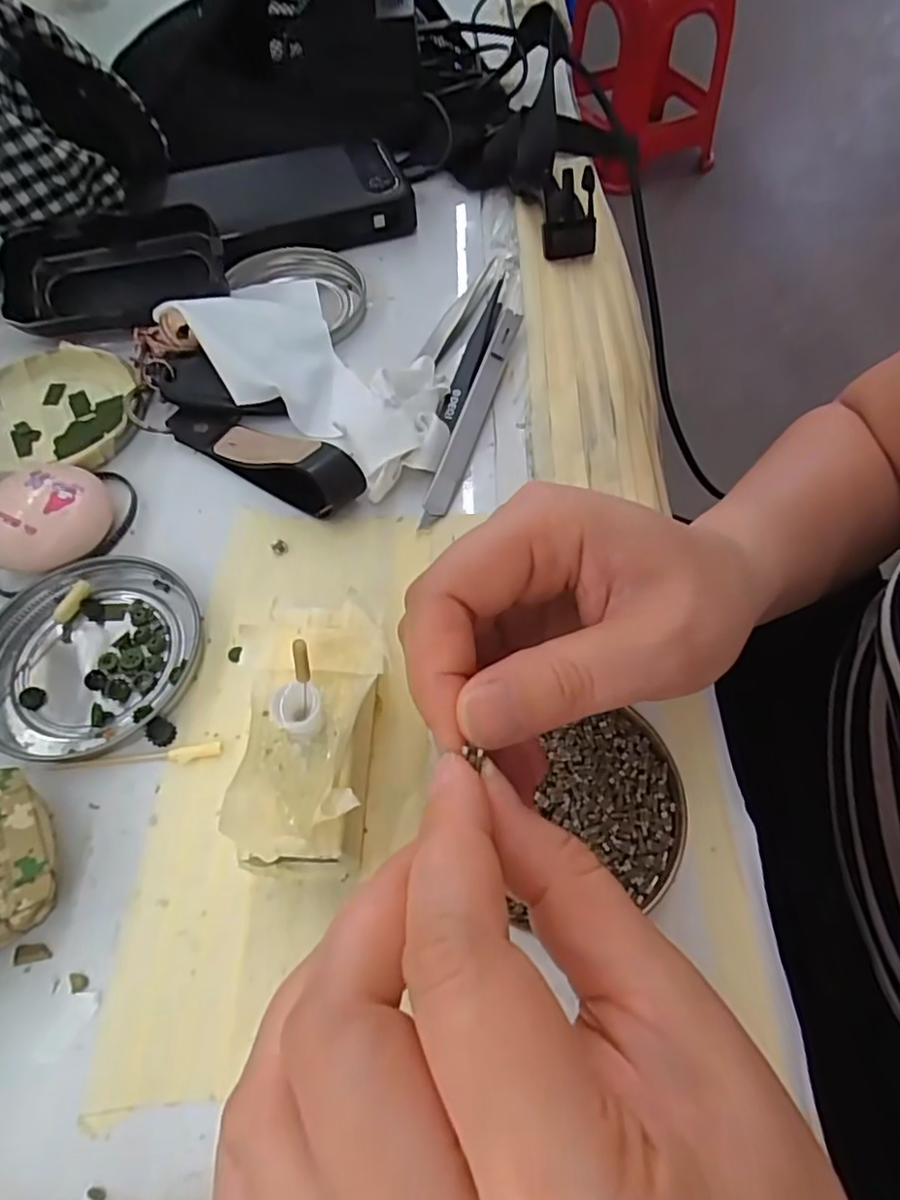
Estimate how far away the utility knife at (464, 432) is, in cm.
30.0
